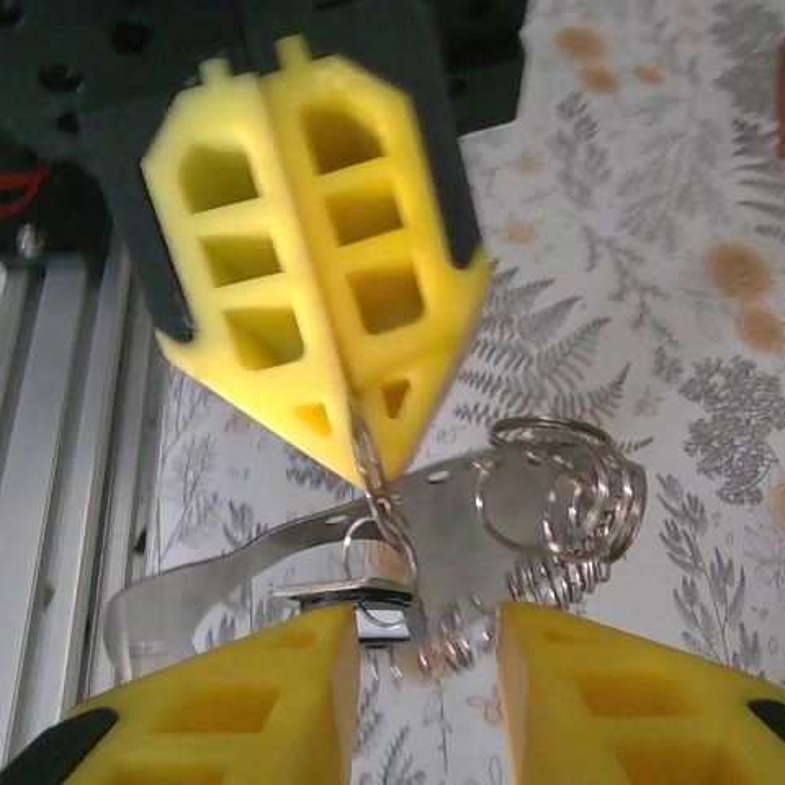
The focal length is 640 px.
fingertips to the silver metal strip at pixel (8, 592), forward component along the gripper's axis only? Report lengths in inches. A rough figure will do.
5

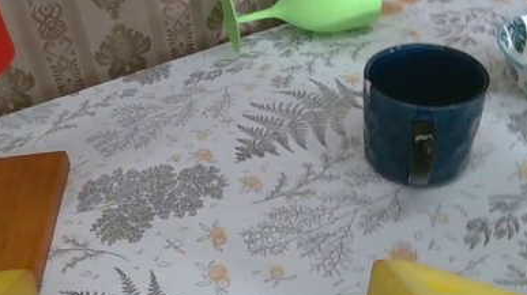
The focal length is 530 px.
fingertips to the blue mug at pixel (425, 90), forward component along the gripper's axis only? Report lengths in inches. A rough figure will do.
13

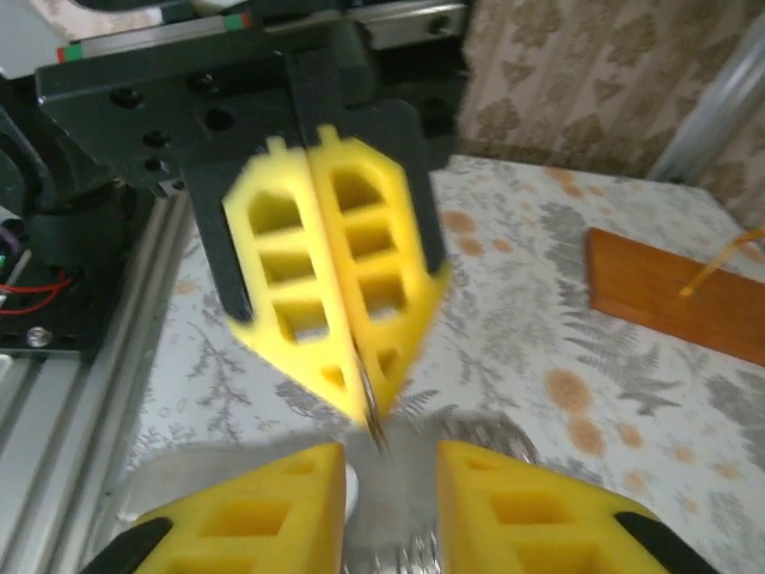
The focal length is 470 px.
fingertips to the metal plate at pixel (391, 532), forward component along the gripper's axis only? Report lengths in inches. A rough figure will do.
5

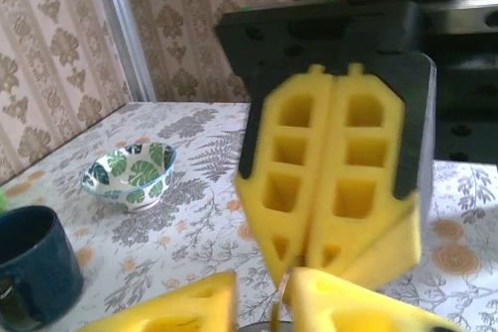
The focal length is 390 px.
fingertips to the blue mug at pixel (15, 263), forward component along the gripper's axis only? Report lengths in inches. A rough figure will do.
7

